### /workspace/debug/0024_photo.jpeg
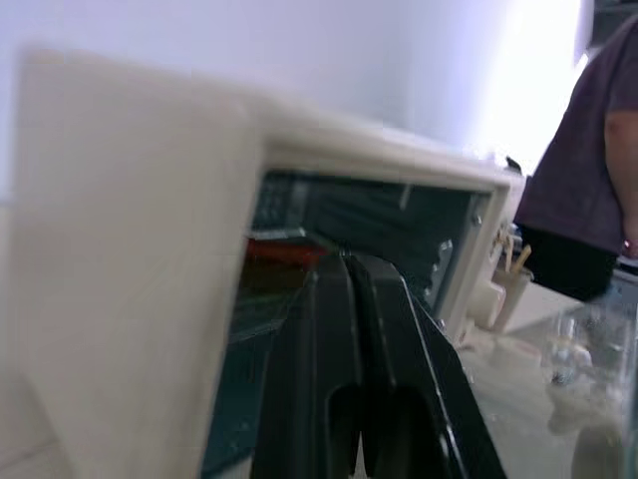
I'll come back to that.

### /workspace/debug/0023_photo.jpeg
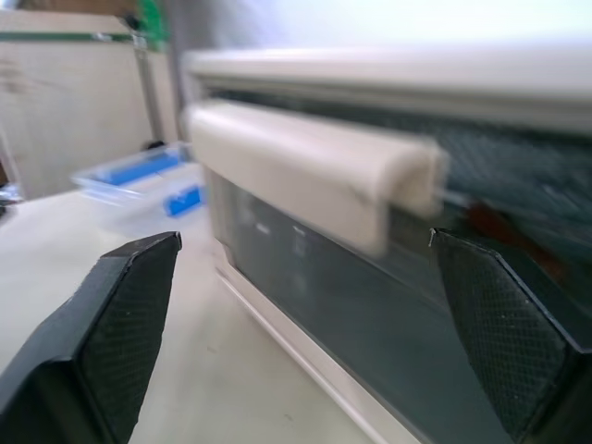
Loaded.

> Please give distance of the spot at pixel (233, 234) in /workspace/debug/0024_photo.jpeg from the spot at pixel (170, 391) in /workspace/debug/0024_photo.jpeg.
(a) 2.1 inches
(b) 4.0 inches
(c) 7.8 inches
a
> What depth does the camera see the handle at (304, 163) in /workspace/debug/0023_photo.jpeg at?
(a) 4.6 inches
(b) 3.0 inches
a
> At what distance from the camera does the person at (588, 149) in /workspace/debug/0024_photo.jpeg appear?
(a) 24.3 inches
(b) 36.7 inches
b
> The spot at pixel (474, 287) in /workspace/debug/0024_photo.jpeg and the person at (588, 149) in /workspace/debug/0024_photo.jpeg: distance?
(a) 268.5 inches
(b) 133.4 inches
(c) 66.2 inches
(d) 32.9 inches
d
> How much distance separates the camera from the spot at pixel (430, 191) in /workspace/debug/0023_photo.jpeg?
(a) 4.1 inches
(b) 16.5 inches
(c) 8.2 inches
a
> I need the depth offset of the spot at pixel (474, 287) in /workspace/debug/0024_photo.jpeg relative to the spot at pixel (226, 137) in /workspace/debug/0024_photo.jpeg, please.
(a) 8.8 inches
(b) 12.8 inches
a
